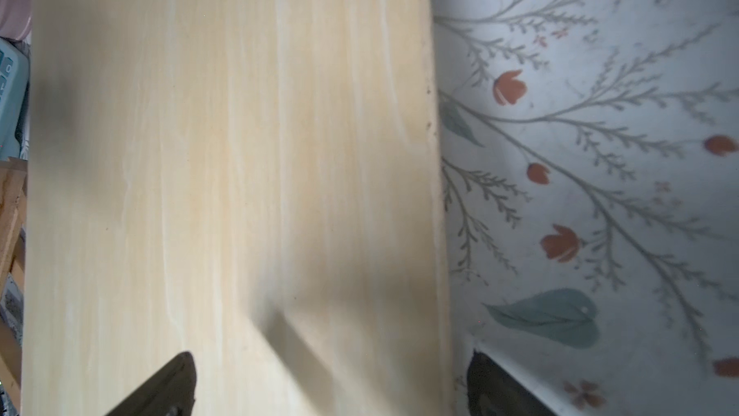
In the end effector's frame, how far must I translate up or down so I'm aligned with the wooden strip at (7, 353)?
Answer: Shift 141 mm down.
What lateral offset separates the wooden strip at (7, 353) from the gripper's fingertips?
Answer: 314 mm left, more or less.
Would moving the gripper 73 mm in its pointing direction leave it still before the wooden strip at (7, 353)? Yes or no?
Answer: yes
